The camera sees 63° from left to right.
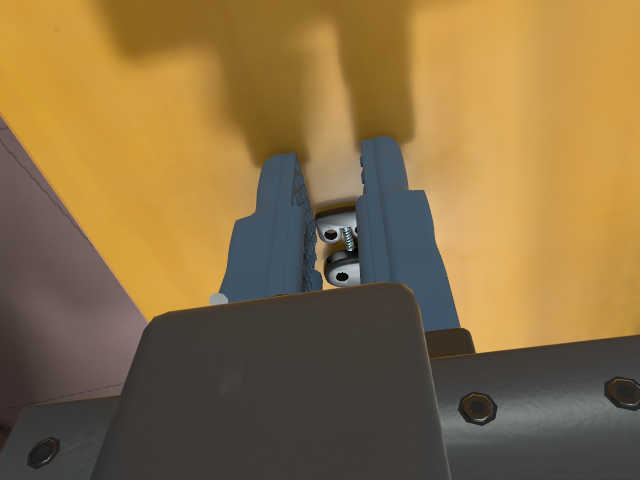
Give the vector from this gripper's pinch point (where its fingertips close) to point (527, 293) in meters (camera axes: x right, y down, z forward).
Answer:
(0.071, 0.036, 0.033)

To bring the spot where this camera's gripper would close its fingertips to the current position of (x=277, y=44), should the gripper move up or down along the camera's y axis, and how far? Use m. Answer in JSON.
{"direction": "up", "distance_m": 0.032}

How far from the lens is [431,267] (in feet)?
0.331

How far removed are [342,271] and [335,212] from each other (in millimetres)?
23

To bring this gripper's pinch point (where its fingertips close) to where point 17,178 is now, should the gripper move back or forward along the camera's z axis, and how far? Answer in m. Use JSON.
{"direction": "forward", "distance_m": 0.632}

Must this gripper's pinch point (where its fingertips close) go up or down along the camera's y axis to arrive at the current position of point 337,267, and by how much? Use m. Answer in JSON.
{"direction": "down", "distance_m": 0.026}

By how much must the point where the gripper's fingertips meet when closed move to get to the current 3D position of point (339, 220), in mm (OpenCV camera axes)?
(1, 10, 4)

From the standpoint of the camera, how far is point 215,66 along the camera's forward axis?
5.24 inches

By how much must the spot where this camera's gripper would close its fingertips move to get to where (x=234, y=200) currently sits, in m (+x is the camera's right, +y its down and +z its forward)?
(-0.032, 0.004, 0.005)

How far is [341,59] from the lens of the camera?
132mm

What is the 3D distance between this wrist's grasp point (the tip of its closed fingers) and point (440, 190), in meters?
0.032

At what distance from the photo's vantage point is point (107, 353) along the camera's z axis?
3.566 ft

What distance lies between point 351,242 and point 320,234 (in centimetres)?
1.1

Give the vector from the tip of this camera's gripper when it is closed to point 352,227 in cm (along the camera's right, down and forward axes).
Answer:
(0.5, 1.3, 0.6)

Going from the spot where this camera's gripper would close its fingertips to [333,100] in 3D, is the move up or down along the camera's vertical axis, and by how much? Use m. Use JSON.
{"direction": "up", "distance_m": 0.021}

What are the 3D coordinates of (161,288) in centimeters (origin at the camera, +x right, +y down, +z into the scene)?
(-5.8, 1.8, 18.9)

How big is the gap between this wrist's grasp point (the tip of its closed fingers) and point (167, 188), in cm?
5.2

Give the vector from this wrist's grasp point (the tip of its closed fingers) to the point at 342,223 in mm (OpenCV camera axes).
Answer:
(2, 11, 5)

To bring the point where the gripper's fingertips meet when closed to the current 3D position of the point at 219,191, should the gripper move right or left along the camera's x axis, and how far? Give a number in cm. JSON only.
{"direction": "left", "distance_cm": 3.6}
